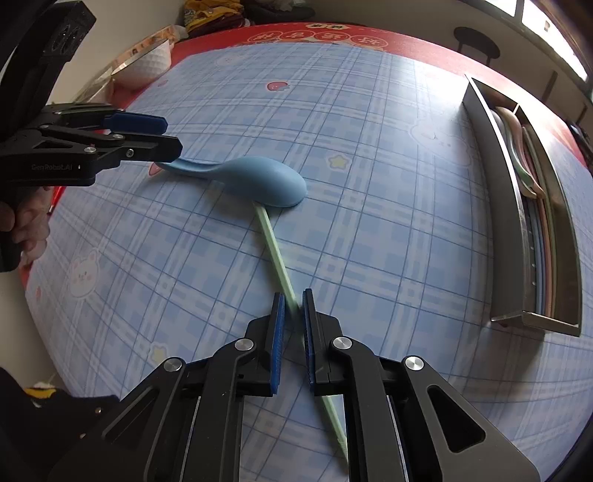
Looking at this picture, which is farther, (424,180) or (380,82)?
(380,82)

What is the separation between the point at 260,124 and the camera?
19.2 centimetres

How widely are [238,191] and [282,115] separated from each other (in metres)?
0.098

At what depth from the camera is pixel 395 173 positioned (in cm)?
15.4

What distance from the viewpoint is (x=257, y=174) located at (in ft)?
0.472

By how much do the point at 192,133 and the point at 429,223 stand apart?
0.767 ft

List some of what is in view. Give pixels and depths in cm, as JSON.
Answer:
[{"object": "blue spoon", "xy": [259, 182], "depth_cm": 14.4}, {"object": "green chopstick", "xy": [276, 256], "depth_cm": 13.8}]

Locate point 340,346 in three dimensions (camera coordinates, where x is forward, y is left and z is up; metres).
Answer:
(0.075, -0.017, -0.036)

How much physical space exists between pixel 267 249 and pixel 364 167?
93mm

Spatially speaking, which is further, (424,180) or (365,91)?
(365,91)

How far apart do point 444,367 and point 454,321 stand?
2.9cm

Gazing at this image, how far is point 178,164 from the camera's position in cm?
17.6

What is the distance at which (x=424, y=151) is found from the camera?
159mm

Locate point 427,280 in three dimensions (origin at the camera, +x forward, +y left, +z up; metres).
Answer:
(0.122, -0.083, -0.021)

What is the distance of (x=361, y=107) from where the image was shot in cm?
18.8

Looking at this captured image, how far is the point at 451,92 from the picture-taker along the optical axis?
19.7 cm

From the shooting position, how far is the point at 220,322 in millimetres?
129

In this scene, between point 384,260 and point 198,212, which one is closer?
point 384,260
